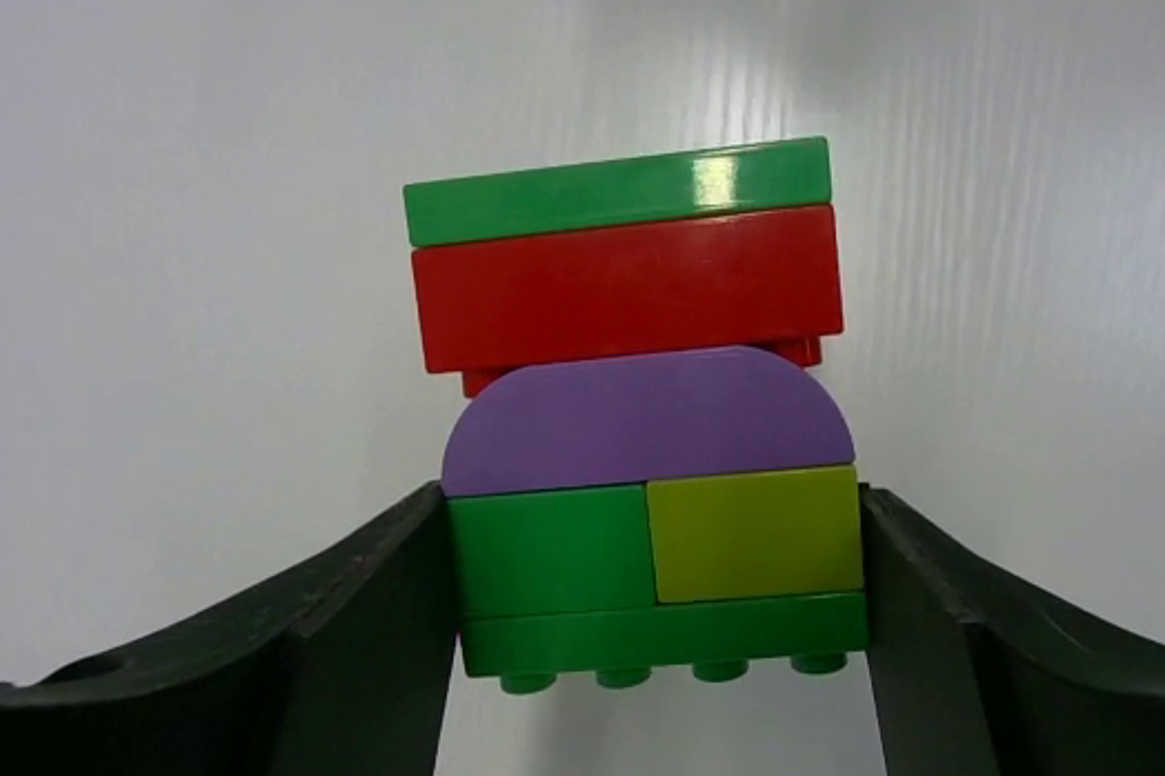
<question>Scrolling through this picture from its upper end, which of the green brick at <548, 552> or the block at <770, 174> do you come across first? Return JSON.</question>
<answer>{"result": "the block"}</answer>
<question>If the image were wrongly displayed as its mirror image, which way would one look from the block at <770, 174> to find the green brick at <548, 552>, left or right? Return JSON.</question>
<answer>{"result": "right"}</answer>
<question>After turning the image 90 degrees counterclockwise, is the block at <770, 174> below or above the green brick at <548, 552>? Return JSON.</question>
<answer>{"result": "above"}</answer>
